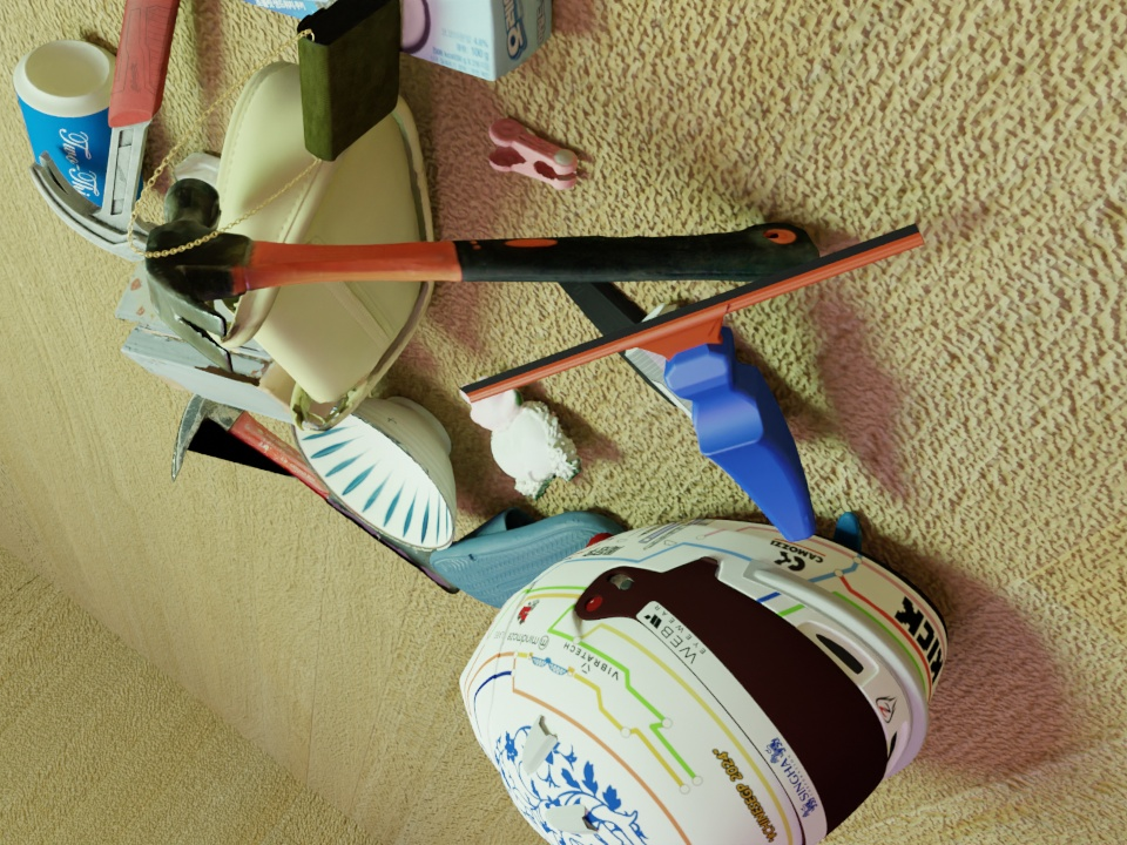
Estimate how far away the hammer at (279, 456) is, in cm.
106.5
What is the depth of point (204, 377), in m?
0.822
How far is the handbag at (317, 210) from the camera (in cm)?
69.5
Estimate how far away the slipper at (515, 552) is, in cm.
94.0
